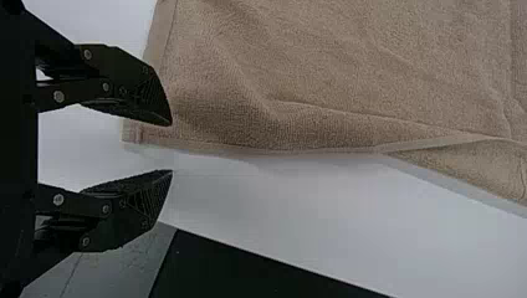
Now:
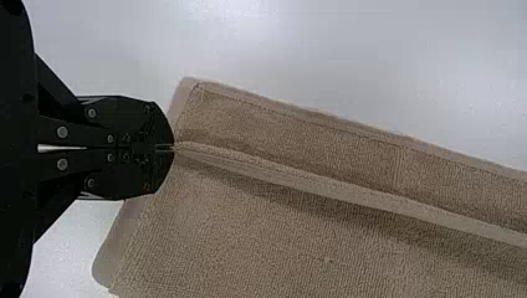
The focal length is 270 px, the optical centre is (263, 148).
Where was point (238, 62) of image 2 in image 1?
out of view
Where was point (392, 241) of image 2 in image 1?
out of view
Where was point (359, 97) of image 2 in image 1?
out of view
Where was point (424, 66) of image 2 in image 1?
out of view
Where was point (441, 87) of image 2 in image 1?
out of view
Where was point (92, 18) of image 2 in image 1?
out of view
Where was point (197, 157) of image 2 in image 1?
out of view
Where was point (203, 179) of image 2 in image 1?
out of view
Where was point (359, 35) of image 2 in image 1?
out of view
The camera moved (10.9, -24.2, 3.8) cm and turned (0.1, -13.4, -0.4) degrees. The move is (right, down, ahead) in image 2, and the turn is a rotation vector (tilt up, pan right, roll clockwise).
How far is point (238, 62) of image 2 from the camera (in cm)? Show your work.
Same point in image 1: out of view, so can't triangulate
Depth by eye ≈ 24.6 cm
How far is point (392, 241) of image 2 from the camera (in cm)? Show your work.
Same point in image 1: out of view, so can't triangulate
Depth by eye ≈ 21.1 cm
